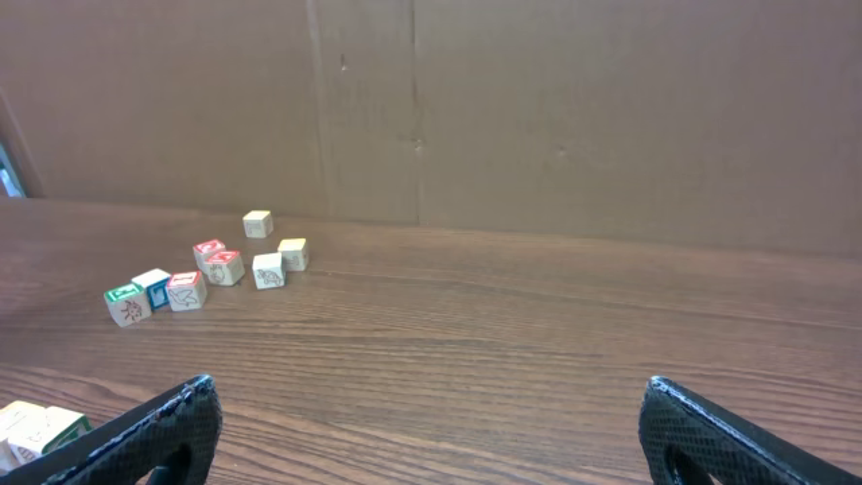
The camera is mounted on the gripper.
Q1. Current distance from fingertips to the pale block located at (186, 287), in cm?
A1. 43.8 cm

